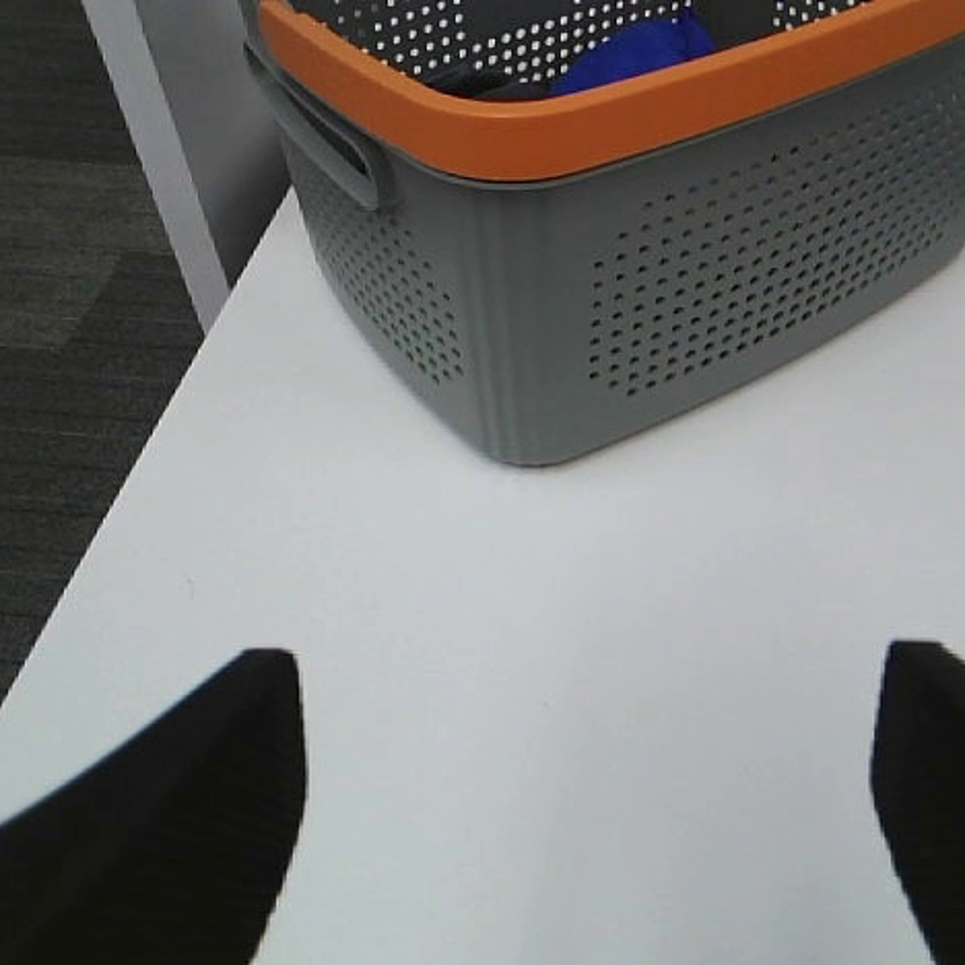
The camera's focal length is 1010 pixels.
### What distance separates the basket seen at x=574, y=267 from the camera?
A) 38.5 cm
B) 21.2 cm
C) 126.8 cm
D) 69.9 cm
A) 38.5 cm

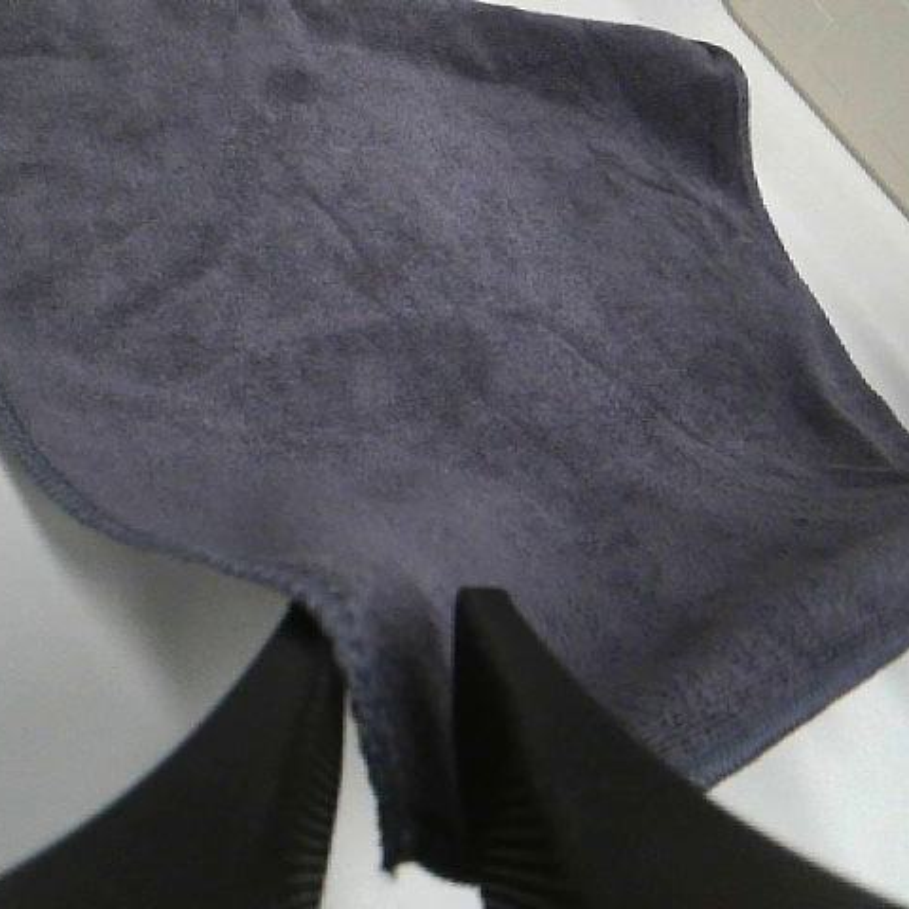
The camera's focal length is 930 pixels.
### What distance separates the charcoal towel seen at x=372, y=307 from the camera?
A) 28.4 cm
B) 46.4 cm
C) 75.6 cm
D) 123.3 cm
A) 28.4 cm

